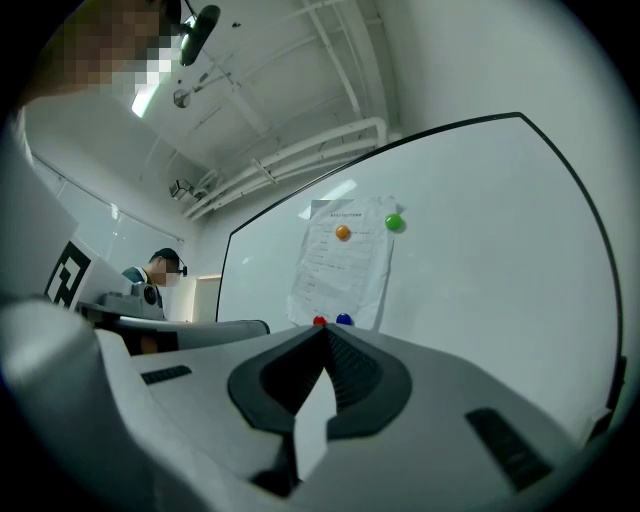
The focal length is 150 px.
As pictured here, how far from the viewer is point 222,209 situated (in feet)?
8.109

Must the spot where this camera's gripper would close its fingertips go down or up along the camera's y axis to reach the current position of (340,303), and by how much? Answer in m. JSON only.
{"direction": "down", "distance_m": 0.041}

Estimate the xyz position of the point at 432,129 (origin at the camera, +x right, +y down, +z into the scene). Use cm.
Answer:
(26.0, -29.8, 25.3)

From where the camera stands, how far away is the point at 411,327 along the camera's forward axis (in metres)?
0.195

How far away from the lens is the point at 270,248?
460mm

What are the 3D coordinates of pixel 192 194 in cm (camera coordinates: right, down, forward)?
(-233.9, -105.3, 208.9)

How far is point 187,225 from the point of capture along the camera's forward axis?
7.450 ft

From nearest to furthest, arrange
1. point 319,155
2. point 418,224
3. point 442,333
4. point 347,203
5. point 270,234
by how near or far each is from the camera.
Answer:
point 442,333 < point 418,224 < point 347,203 < point 270,234 < point 319,155

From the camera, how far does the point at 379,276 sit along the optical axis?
0.246 metres

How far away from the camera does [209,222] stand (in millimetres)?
2580

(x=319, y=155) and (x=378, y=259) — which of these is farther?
(x=319, y=155)

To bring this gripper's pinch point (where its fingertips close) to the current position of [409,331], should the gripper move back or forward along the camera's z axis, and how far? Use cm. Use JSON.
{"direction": "forward", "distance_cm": 8.9}

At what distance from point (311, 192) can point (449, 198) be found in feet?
1.133

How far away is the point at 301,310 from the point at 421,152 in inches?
17.23

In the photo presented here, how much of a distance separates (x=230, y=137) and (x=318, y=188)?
2.561 meters

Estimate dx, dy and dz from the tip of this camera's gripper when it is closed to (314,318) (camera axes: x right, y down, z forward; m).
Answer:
(-0.012, 0.077, 0.181)

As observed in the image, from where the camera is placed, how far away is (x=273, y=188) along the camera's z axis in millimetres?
1919

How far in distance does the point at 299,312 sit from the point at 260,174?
1929 millimetres

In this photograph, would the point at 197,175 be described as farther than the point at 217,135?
Yes

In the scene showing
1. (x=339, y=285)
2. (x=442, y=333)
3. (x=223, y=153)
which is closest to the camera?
(x=442, y=333)

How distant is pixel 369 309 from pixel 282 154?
171.0 centimetres

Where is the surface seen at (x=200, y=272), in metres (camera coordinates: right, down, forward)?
(-2.150, 0.331, 2.196)

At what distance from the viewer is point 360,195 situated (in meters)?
0.321

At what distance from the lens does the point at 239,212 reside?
6.953ft

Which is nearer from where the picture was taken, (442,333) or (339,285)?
(442,333)

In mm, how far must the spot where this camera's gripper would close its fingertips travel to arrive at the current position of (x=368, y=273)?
177

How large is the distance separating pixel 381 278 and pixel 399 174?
0.220m
